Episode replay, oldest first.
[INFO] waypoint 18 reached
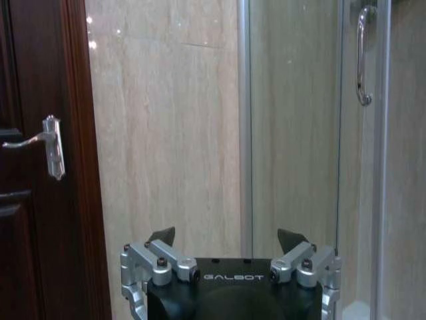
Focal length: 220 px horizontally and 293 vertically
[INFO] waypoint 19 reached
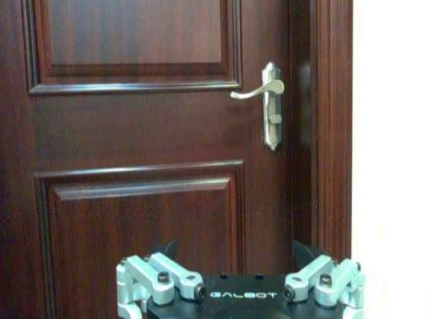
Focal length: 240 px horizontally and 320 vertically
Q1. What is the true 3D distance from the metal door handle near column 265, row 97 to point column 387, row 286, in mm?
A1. ~387 mm

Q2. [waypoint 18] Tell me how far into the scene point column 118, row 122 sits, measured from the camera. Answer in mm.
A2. ~637 mm

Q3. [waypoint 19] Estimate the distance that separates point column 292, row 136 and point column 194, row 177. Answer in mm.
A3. ~224 mm

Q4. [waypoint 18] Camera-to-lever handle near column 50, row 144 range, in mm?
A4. ~627 mm

